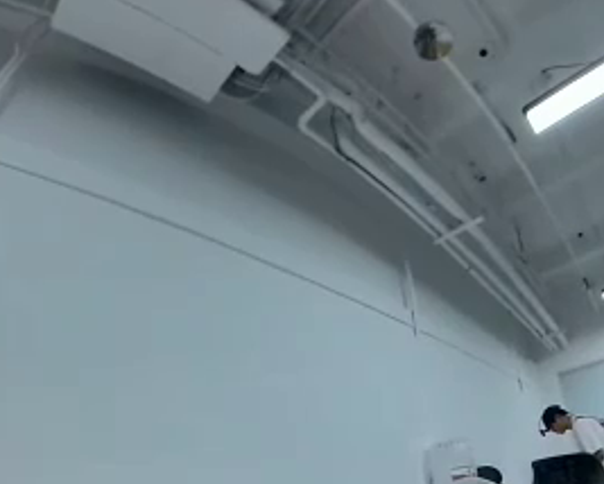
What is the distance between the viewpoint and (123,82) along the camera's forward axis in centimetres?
183.9

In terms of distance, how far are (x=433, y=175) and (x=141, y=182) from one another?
178.1 centimetres

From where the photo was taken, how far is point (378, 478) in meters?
1.39

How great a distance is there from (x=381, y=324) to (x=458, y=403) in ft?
3.35

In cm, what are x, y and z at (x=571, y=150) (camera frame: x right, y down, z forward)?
(269.0, -109.7, 311.6)

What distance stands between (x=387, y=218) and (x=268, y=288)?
184.6 cm

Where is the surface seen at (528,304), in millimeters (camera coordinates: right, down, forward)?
(2605, 574, 3516)

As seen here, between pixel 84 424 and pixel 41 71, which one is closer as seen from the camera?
pixel 84 424

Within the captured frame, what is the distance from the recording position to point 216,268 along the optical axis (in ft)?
4.90

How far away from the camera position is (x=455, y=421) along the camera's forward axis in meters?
2.16

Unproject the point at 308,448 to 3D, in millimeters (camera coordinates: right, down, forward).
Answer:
(33, 860, 1249)

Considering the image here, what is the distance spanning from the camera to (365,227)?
273.0cm

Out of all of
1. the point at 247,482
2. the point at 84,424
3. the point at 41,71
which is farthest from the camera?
the point at 41,71

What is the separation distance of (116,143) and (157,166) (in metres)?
0.22

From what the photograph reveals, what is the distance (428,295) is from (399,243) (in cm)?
52.5

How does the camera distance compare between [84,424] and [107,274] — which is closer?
[84,424]

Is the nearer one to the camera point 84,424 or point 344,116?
point 84,424

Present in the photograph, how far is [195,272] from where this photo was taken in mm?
1405

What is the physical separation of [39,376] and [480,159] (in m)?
3.85

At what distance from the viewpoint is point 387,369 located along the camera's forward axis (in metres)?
1.93

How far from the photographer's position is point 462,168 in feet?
11.22

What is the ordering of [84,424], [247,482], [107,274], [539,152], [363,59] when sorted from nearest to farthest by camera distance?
[84,424], [247,482], [107,274], [363,59], [539,152]

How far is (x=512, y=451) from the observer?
2.66 metres
